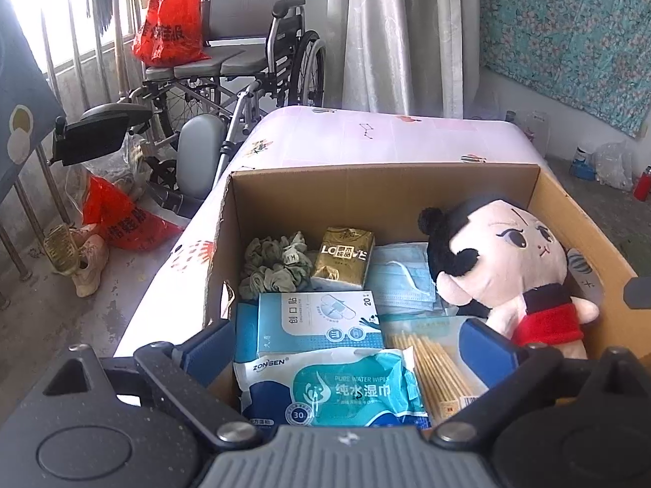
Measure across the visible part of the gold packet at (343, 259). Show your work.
True size ≈ 5.5 cm
Opposite edges: (318, 254), (367, 265)
Size in the image = sqrt((367 - 318)^2 + (265 - 254)^2) = 50 px
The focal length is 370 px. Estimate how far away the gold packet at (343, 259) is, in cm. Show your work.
Depth = focal length * true size / size in the image = 370 * 5.5 / 50 = 40.7 cm
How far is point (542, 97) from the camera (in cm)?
183.8
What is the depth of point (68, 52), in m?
1.19
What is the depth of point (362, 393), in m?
0.27
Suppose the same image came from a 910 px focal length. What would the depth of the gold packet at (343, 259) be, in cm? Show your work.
Depth = focal length * true size / size in the image = 910 * 5.5 / 50 = 100.1 cm
